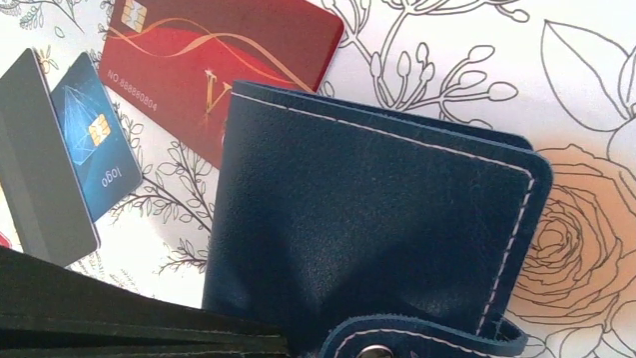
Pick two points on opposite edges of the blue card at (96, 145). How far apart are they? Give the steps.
True size ≈ 5.4 cm
Opposite edges: (68, 69), (118, 201)
Size in the image = sqrt((118 - 68)^2 + (201 - 69)^2) = 141 px
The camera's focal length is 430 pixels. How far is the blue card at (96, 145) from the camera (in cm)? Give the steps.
Depth = focal length * true size / size in the image = 430 * 5.4 / 141 = 16.5 cm
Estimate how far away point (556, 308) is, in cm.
9.3
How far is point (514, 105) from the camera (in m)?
0.092
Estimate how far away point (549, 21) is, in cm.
8.6
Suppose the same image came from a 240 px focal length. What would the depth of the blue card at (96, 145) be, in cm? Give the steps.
Depth = focal length * true size / size in the image = 240 * 5.4 / 141 = 9.2 cm
